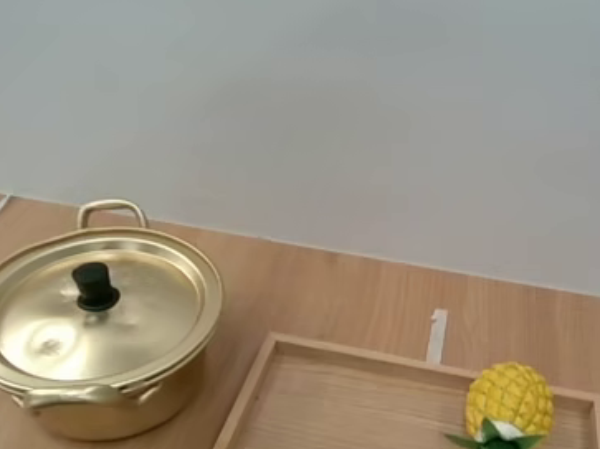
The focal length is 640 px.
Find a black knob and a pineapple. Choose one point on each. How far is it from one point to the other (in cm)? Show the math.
Black knob: at (100, 294), depth: about 42.4 cm
Pineapple: at (511, 398), depth: about 41.3 cm
Offset in the image plane: about 27.9 cm
Depth offset = 42.4 - 41.3 = 1.1 cm
Straight-line distance = sqrt(offset in the image plane^2 + depth offset^2) = sqrt(27.9^2 + 1.1^2) = 27.9 cm
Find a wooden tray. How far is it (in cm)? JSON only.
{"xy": [371, 413], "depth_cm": 46.8}
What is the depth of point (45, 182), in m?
0.63
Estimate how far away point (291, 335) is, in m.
0.50
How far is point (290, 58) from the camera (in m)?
0.51
